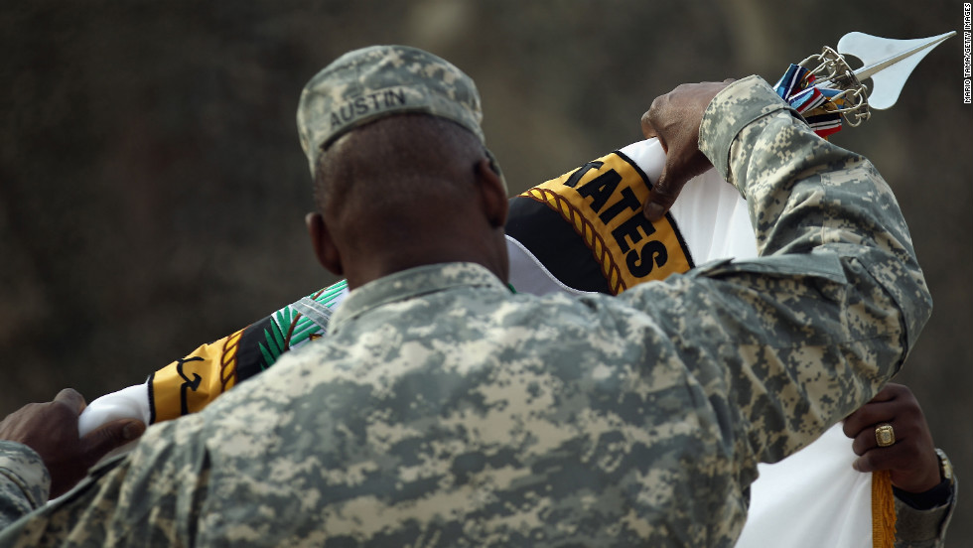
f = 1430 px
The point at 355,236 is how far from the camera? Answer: 46.6 inches, roughly.
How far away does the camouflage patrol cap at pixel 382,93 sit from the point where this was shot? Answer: That's 47.2 inches.
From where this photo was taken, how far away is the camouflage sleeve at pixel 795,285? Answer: 48.3 inches.
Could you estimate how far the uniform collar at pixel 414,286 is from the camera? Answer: I'd say 46.0 inches.
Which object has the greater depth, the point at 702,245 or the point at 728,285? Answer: The point at 702,245 is more distant.
